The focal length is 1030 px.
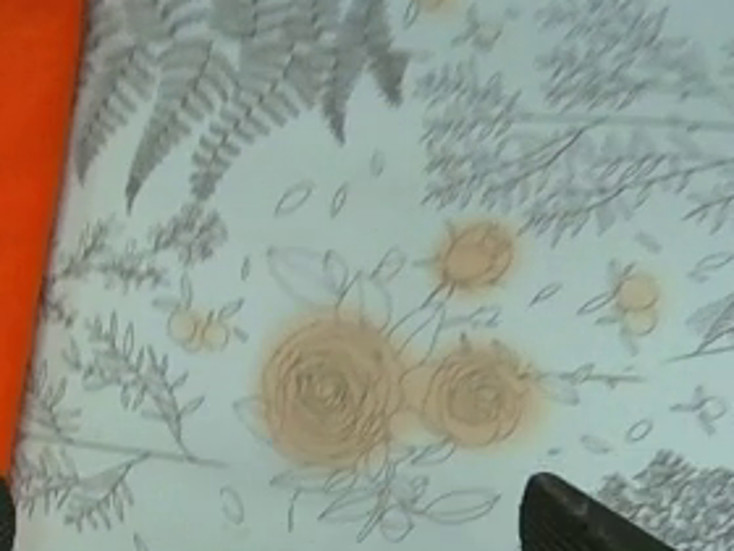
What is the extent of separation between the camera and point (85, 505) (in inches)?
11.74

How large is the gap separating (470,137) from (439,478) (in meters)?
0.10

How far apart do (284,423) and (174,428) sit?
0.03 m

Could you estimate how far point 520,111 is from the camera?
0.987 feet

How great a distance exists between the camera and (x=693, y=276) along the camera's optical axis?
0.947 feet

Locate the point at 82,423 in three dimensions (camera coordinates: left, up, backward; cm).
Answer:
(8.6, -4.5, -30.2)

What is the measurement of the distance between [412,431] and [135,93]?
133 millimetres

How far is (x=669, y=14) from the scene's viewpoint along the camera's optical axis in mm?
300

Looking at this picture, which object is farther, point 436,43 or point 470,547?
point 436,43

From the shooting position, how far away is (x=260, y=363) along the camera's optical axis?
0.30m

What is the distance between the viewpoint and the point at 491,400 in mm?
290

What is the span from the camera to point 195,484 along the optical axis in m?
0.29

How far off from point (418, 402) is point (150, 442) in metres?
0.08

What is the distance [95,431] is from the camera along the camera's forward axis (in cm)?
30.1

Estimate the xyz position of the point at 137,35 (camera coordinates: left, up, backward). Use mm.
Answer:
(71, 73, -318)

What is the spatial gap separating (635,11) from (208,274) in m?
0.14

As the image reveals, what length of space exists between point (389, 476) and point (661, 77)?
134 millimetres

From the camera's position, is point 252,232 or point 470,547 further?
point 252,232

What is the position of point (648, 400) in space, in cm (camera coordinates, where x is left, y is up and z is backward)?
(-7.6, -3.4, -28.5)

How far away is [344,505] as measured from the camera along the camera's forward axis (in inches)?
11.40

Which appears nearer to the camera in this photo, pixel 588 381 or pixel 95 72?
pixel 588 381
